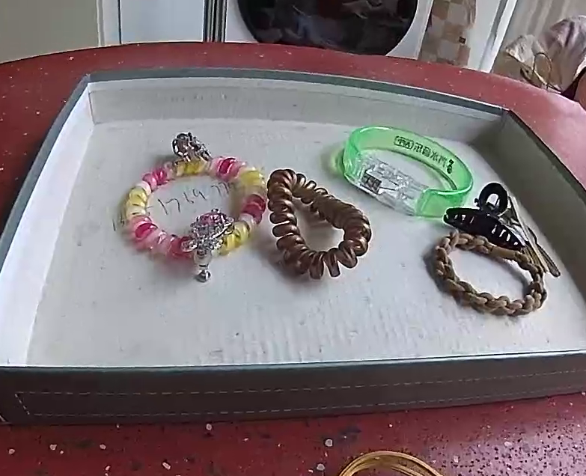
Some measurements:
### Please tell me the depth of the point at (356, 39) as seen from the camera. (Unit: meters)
1.174 meters

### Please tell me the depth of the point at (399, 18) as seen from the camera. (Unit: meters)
1.145 meters

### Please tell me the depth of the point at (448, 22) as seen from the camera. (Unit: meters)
1.220 meters

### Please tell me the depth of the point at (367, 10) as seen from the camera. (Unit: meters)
1.121 meters

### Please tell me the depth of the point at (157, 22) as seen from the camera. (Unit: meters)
1.091 meters

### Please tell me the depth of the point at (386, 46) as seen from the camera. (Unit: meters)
1.198 meters

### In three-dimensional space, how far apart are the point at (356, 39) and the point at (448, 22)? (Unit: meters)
0.308 meters

